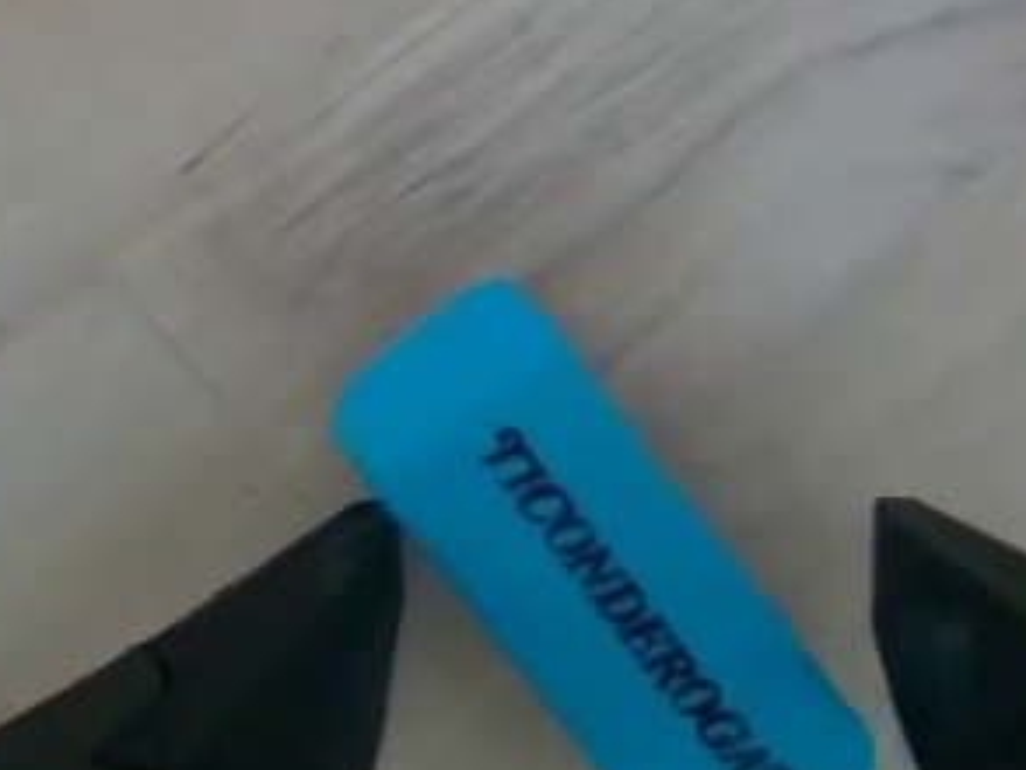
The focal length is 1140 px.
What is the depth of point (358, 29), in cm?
9.9
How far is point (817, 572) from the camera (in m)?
0.104
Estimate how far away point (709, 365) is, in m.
0.102
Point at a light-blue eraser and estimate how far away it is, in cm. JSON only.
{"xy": [597, 642], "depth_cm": 8.7}
